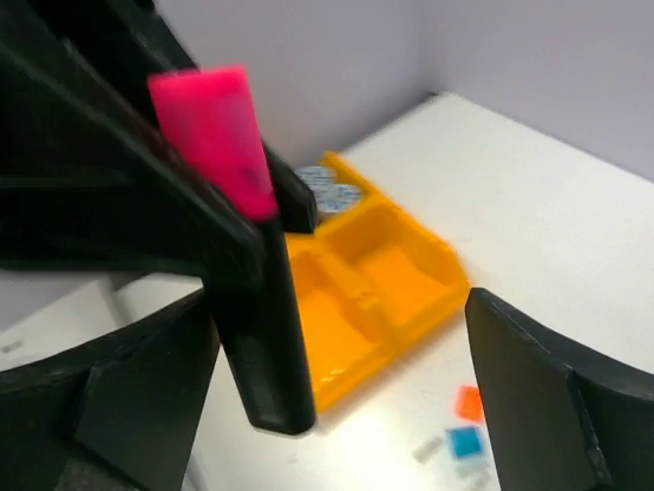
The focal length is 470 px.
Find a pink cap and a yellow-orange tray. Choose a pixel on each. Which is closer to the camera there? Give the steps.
Pink cap: at (203, 106), depth ≈ 10.2 cm
Yellow-orange tray: at (379, 280), depth ≈ 63.3 cm
Depths: 10.2 < 63.3
Answer: pink cap
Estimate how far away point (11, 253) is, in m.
0.121
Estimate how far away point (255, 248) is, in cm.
10.9
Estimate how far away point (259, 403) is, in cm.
14.8
